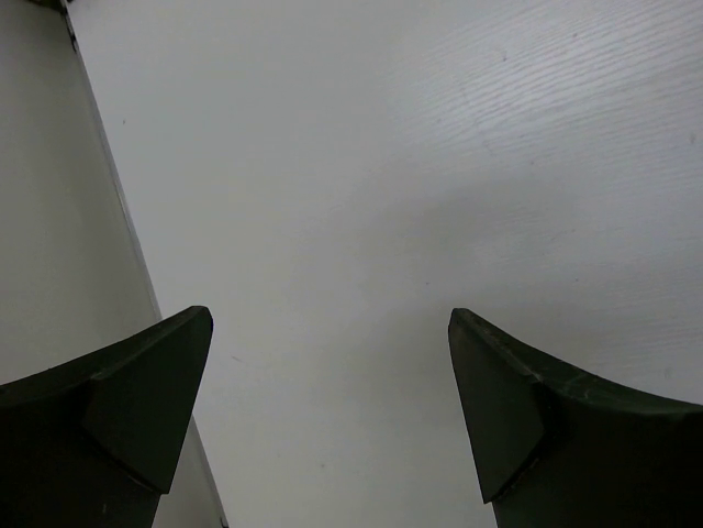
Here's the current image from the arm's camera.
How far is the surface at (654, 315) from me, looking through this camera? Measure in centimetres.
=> Roughly 28.4 cm.
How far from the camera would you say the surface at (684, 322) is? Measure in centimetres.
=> It's 27.8 cm away.
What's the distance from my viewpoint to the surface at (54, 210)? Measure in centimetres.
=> Roughly 46.9 cm from the viewpoint.
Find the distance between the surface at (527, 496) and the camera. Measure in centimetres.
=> The surface at (527, 496) sits about 8.6 cm away.
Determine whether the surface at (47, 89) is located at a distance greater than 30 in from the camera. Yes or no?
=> No
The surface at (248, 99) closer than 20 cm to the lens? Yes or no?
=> No
